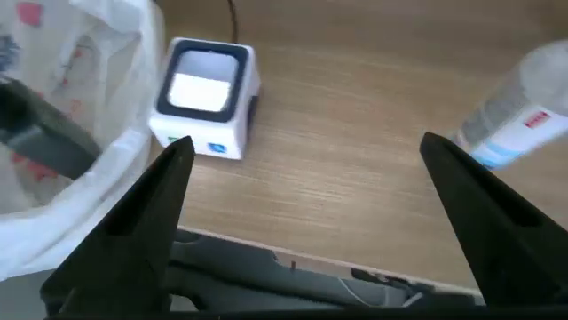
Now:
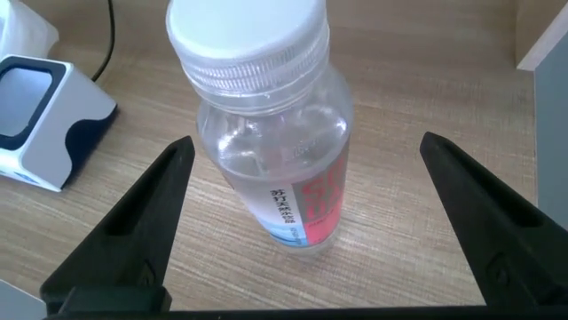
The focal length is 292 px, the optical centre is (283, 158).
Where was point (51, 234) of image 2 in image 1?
[245, 193]
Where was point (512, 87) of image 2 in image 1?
hidden
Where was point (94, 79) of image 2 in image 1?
hidden
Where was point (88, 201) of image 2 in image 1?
[266, 165]
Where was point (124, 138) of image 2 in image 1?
[274, 111]
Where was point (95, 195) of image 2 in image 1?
[270, 159]
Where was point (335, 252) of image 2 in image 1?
hidden
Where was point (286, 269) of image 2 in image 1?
hidden
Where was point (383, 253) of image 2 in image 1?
hidden
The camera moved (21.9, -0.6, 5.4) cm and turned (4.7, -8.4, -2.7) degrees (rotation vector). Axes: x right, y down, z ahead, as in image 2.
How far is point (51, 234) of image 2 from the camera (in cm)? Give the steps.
Match in image 1: (245, 193)
Lens distortion: small
With the camera's turn undone = (245, 193) rotated by (-4.7, 8.4, 2.7) degrees = (286, 216)
Shift in x = 286 − 51 = 235 px
Pixels from centre = 286 − 283 = 3 px
Depth = (focal length × move right − pixels from centre × move ahead) ÷ shift = (292 × 21.9 − 3 × 5.4) ÷ 235 = (6394.8 − 16.2) ÷ 235 = 6378.6 ÷ 235 = 27.1 cm
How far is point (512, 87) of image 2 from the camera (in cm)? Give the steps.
Match in image 1: hidden, so can't triangulate
Depth by eye ≈ 28.5 cm
